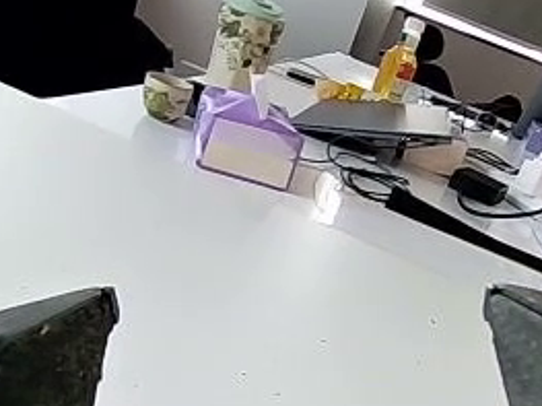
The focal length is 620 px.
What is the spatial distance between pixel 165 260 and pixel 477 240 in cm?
43.1

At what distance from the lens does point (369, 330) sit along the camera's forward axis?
425mm

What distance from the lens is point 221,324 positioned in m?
0.366

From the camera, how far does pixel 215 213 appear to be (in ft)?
1.717

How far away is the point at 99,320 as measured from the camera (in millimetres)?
95

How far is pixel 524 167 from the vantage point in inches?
38.13

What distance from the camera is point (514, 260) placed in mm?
704

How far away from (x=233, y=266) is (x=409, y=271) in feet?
0.617

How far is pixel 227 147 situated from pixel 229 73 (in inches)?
9.71

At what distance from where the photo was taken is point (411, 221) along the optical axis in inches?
27.75

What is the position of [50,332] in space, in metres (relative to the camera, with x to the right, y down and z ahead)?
(-0.028, 0.016, 0.078)

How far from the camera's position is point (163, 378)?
0.303m

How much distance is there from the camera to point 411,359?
0.408 m

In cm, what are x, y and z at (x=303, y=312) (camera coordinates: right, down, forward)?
(2.3, 7.4, 41.5)

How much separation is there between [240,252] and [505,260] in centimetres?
36.6

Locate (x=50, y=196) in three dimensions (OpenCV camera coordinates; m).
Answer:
(-0.155, -0.003, 0.446)
